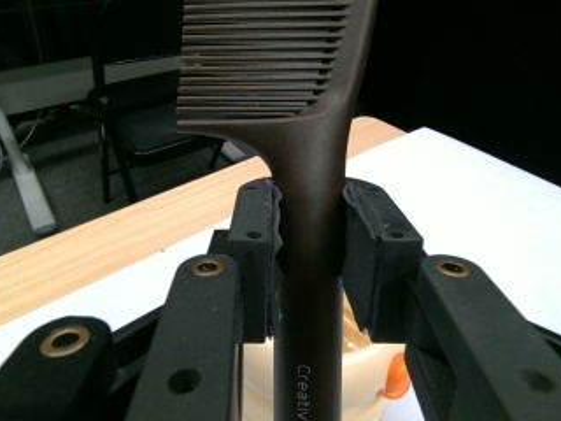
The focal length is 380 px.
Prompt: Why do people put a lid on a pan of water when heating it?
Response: A lid traps heat and steam, so the water boils faster.

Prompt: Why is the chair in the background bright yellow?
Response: The chair isn't bright yellow; it is dark or black.

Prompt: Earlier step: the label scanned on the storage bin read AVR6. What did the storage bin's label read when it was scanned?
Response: It read AVR6.

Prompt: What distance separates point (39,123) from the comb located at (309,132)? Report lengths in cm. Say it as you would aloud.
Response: one hundred ninety-five centimetres

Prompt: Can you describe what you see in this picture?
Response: My black gripper is holding a dark comb upright above a cream container on a white tabletop, with a dark chair in the background.

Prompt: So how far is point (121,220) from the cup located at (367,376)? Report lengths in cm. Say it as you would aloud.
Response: thirty-one centimetres

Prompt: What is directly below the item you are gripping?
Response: A cream-coloured container is below it.

